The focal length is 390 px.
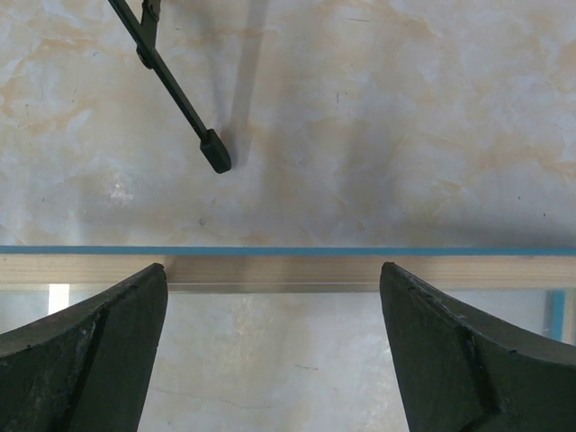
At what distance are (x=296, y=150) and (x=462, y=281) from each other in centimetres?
10.2

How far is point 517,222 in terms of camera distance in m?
0.197

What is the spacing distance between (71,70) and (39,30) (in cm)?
3.0

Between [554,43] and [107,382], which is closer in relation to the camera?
[107,382]

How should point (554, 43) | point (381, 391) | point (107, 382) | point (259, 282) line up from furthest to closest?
point (381, 391), point (554, 43), point (259, 282), point (107, 382)

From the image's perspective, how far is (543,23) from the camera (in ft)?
0.611

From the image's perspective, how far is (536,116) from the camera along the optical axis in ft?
0.626

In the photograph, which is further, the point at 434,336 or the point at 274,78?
the point at 274,78

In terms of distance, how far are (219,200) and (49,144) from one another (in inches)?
4.20

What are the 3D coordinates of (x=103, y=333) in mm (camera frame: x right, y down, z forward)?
(-45, 29, 94)

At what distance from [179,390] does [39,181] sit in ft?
0.491

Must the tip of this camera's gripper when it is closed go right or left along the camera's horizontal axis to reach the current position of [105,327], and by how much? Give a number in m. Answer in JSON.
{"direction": "left", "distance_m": 0.039}

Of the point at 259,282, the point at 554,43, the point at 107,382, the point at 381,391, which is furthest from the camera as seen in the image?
the point at 381,391

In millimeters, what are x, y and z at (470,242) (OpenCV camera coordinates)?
(94, 14, 201)

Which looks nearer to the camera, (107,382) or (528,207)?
(107,382)

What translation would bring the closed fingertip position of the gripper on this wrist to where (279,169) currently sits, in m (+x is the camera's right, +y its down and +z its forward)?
(0.001, -0.046, 0.060)

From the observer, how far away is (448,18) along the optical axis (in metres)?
0.191

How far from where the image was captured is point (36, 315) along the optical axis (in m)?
0.237

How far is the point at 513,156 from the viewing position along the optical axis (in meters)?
0.194

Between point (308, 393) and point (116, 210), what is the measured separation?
0.152 m

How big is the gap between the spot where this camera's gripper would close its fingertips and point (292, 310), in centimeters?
7.5

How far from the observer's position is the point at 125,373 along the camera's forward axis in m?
0.107

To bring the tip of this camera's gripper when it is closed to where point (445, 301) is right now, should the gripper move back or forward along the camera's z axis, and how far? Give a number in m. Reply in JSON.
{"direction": "back", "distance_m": 0.044}

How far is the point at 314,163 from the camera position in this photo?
0.206m

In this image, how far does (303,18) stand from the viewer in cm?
20.0

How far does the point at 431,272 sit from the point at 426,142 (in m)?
0.069

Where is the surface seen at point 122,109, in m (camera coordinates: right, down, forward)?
(-0.093, -0.060, 0.216)
